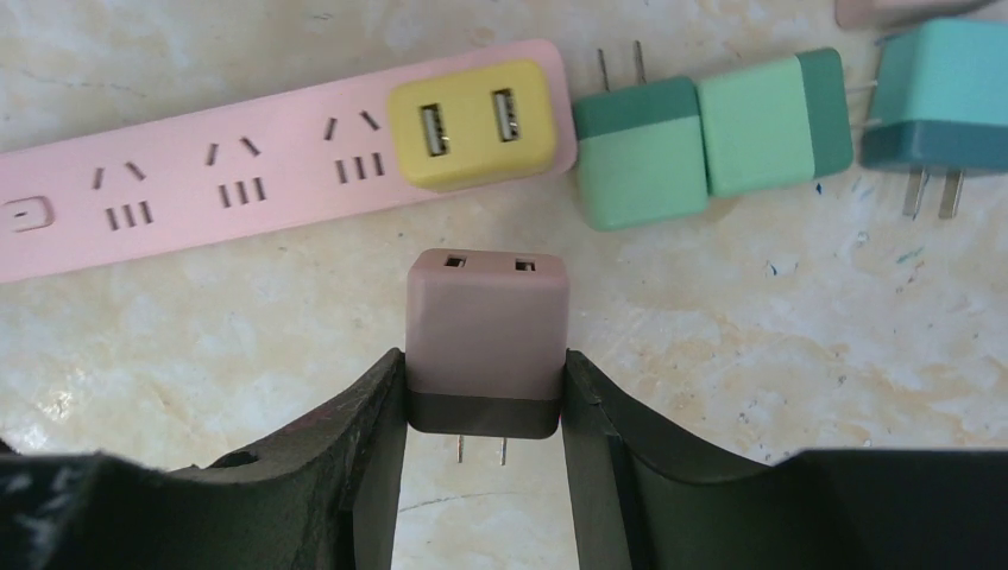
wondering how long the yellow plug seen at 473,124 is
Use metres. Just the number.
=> 0.039
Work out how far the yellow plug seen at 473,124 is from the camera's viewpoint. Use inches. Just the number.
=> 4.9
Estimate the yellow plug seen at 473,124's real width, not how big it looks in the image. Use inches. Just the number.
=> 1.1
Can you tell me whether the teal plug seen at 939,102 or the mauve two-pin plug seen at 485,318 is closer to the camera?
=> mauve two-pin plug
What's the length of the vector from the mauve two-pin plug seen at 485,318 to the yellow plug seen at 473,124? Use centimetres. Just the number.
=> 4.7
